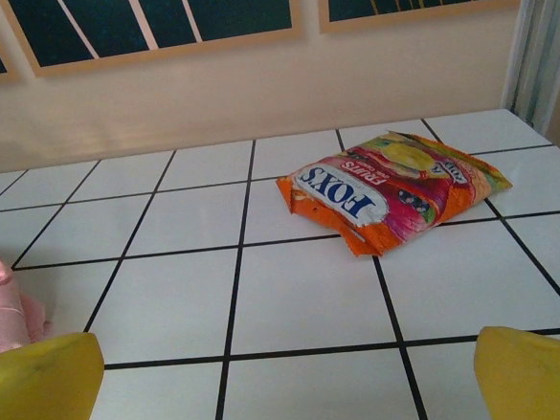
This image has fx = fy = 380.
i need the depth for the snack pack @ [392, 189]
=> 27.7 centimetres
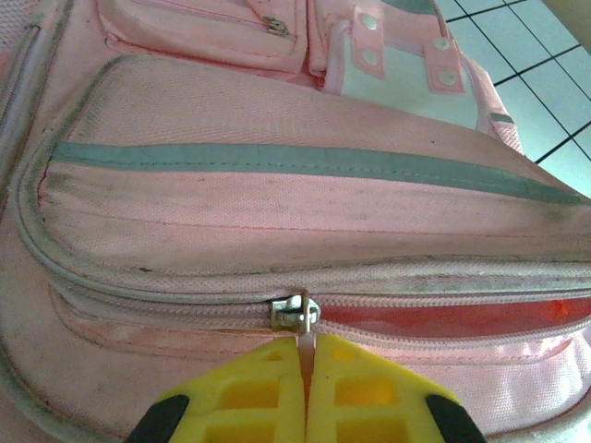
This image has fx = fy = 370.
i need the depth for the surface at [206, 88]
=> 16.3 centimetres
